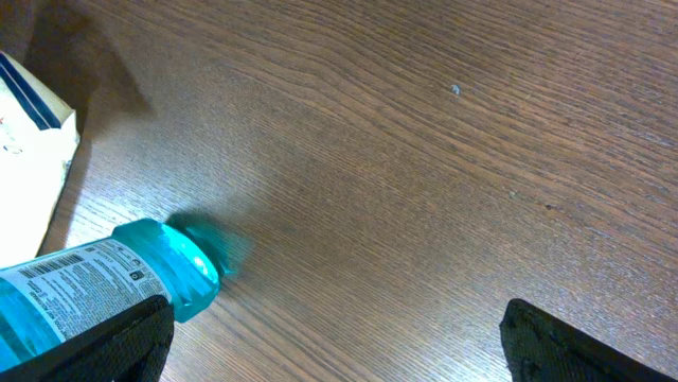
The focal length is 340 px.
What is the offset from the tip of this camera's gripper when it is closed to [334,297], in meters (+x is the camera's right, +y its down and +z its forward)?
(-0.001, 0.032, 0.119)

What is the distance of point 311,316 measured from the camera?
220mm

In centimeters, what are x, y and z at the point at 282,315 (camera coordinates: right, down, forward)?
(-3.5, 8.3, 22.6)

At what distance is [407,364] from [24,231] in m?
0.310

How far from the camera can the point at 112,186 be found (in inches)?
10.39

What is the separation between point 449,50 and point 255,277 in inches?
7.17

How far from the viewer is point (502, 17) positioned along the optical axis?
175 millimetres

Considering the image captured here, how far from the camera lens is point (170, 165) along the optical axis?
0.246 metres

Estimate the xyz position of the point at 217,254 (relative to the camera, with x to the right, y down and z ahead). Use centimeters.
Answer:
(-8.2, 4.5, 23.9)

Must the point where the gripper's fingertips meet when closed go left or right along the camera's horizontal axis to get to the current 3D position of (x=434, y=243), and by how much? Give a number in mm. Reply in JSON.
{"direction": "right", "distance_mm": 56}

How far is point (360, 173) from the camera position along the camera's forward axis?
0.667 ft

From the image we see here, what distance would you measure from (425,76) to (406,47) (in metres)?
0.020

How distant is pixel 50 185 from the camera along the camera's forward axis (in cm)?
26.7

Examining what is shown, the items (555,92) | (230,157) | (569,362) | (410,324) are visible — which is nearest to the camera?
(569,362)

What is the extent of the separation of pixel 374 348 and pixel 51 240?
0.283 meters

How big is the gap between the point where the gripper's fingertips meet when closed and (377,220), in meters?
0.112

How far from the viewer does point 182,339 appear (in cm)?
25.4

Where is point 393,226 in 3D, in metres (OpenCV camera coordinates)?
(0.033, 0.021, 0.200)

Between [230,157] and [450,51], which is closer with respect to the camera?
[450,51]

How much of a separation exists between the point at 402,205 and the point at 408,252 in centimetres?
2.7

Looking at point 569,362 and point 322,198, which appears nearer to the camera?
point 569,362

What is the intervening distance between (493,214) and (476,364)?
0.085 metres

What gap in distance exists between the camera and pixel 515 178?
0.178 metres

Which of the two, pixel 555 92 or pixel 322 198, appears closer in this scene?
pixel 555 92

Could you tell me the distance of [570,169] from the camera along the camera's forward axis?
17.0 cm

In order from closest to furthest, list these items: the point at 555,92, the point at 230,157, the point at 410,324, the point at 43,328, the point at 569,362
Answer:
1. the point at 569,362
2. the point at 43,328
3. the point at 555,92
4. the point at 410,324
5. the point at 230,157

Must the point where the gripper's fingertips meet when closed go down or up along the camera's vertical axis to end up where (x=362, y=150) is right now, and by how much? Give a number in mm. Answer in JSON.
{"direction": "up", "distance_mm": 58}
